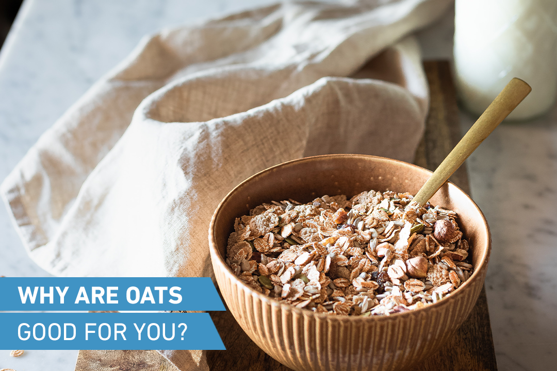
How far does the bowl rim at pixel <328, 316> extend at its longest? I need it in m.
0.138 meters end to end.

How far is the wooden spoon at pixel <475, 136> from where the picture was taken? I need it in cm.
It's about 41.6 centimeters away.

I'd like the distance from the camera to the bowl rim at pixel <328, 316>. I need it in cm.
Maybe 34.0 centimeters.

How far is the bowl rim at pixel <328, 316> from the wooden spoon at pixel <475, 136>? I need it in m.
Around 0.149 meters.

